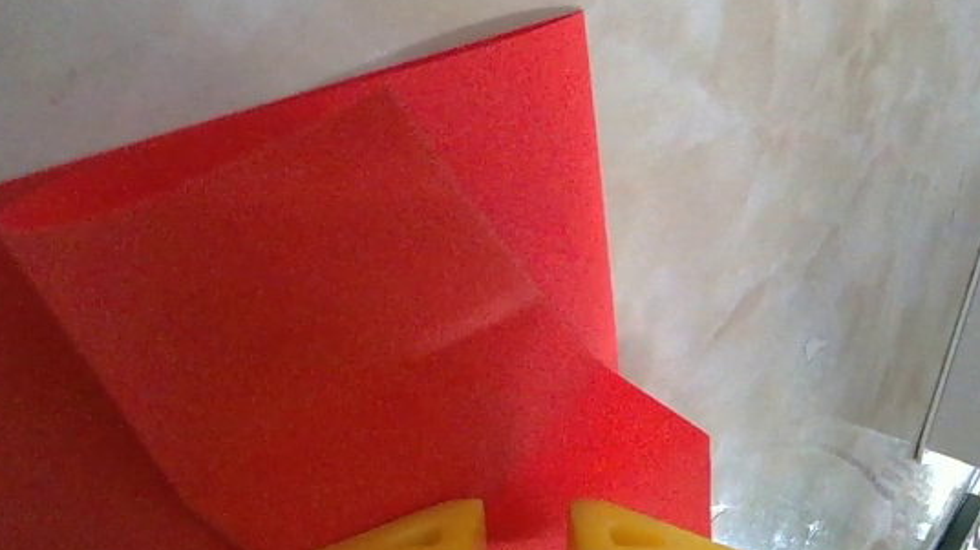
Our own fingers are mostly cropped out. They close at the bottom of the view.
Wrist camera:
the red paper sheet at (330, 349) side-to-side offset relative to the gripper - Left by 19mm
